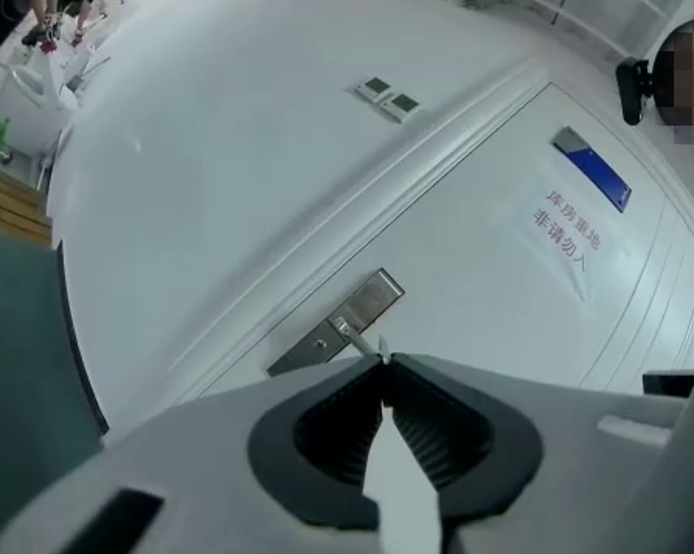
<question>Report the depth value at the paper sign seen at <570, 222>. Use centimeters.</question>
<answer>40.5</answer>
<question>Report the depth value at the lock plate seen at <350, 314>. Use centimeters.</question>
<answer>47.3</answer>
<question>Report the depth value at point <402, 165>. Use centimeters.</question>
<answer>48.5</answer>
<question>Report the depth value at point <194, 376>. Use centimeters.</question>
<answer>51.4</answer>
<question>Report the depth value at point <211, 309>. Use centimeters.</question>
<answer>52.5</answer>
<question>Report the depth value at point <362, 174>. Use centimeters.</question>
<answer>50.4</answer>
